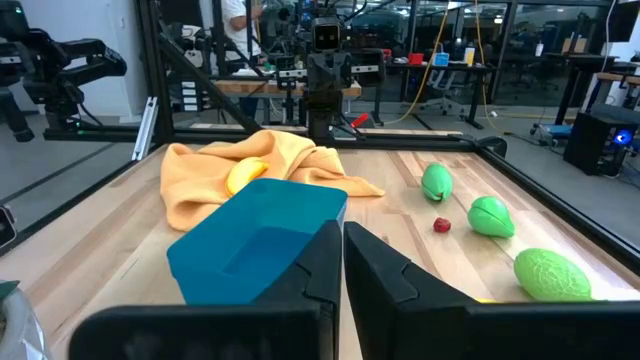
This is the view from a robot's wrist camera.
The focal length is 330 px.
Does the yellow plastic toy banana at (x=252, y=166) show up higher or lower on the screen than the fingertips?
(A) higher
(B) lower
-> A
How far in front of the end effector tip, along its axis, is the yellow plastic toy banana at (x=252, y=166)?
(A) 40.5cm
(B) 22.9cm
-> A
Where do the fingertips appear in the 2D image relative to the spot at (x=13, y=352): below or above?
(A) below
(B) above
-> B
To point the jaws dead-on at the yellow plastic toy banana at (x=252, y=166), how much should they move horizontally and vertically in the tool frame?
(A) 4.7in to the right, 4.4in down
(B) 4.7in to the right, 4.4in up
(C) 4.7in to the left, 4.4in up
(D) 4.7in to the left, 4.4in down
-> D
